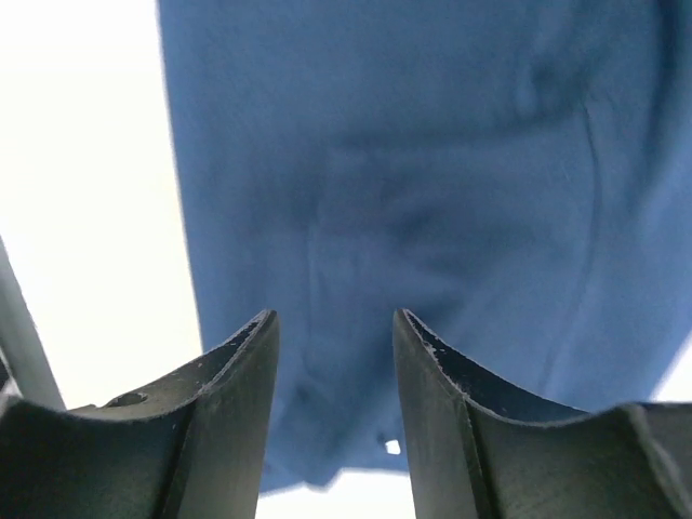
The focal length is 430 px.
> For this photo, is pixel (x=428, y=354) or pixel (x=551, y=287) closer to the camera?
Pixel (x=428, y=354) is nearer the lens.
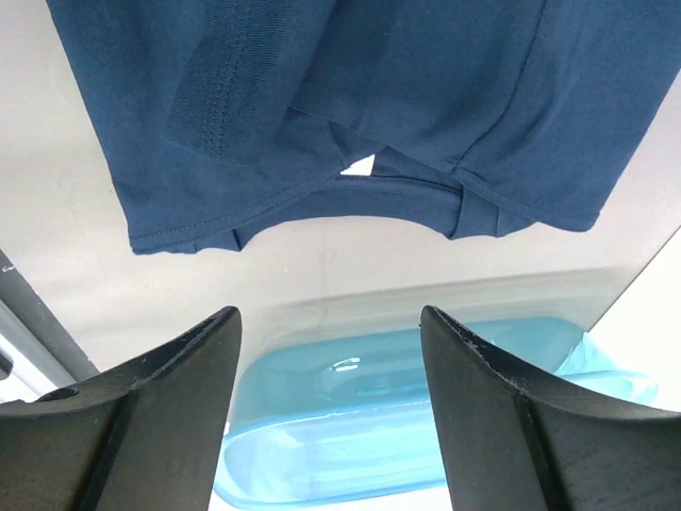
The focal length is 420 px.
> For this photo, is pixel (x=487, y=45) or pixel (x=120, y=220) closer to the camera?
Pixel (x=487, y=45) is nearer the lens.
